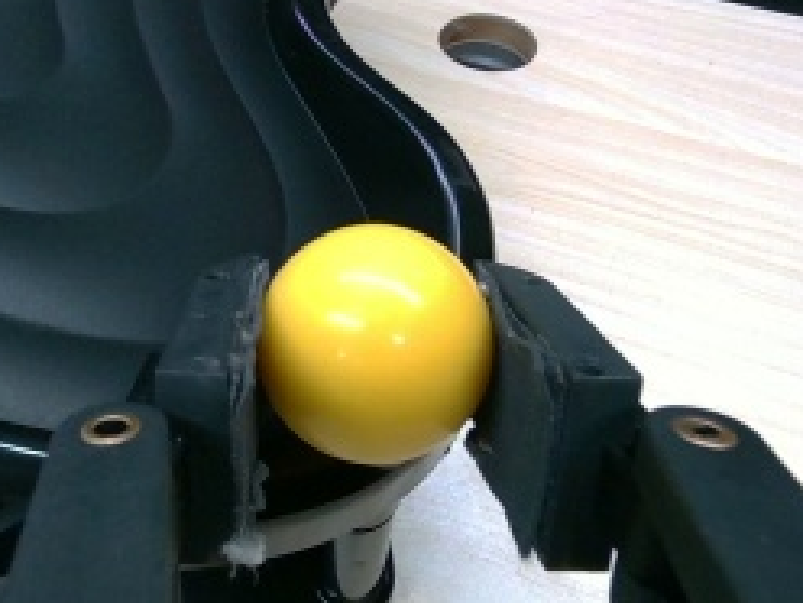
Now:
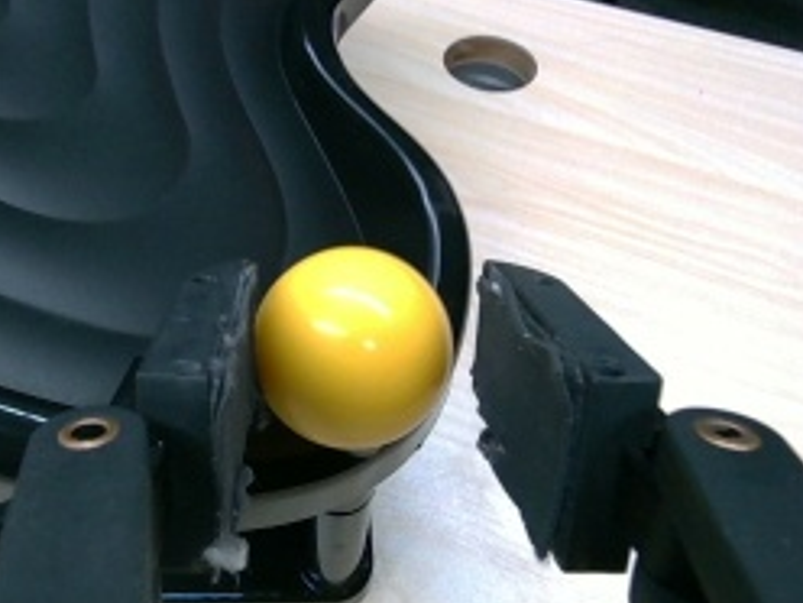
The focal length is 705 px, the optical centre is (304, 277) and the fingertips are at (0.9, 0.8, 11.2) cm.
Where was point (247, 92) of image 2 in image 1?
[231, 71]
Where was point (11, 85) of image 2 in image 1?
out of view
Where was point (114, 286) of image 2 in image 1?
[94, 287]
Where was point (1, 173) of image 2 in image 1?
out of view
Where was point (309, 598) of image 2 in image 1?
out of view
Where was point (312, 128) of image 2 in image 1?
[306, 102]
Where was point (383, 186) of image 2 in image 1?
[390, 161]
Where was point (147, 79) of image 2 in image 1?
[119, 58]
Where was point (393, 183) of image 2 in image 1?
[401, 157]
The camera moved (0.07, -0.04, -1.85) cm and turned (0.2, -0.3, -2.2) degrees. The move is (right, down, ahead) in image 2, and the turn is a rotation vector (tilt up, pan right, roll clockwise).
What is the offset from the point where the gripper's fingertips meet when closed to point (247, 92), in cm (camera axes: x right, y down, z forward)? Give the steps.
In image 1: (231, 71)
Lens distortion: small
Without the rotation = (231, 71) rotated by (-0.2, 0.3, 2.2) degrees = (243, 71)
Shift in y = 71 − 92 = -21 px
Pixels from centre = 71 − 277 = -206 px
Depth = (focal length × move down − pixels from centre × move ahead) ÷ shift = (705 × (-0.04) − (-206) × (-1.85)) ÷ (-21) = (-28.2 − 381.1) ÷ (-21) = -409.3 ÷ (-21) = 19.5 cm
Right of the camera = (x − centre x) × depth ÷ focal length = (247 − 304) × 19.5 ÷ 705 = -1.6 cm
Down from the camera = (y − centre y) × depth ÷ focal length = (92 − 277) × 19.5 ÷ 705 = -5.1 cm
Offset = (right, down, depth) − fingertips = (-1.6, -5.1, 19.5) − (0.9, 0.8, 11.2) = (-2.5, -5.9, 8.3) cm
Would the fingertips close on that exact spot? no
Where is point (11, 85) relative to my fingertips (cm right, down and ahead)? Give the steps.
In image 1: out of view, so can't triangulate
Estimated depth ≈ 16.8 cm
Right of the camera = (x − centre x) × depth ÷ focal length = (11 − 304) × 16.8 ÷ 705 = -7.0 cm
Down from the camera = (y − centre y) × depth ÷ focal length = (85 − 277) × 16.8 ÷ 705 = -4.6 cm
Offset = (right, down, depth) − fingertips = (-7.0, -4.6, 16.8) − (0.9, 0.8, 11.2) = (-7.9, -5.4, 5.6) cm
Would the fingertips close on that exact spot? no
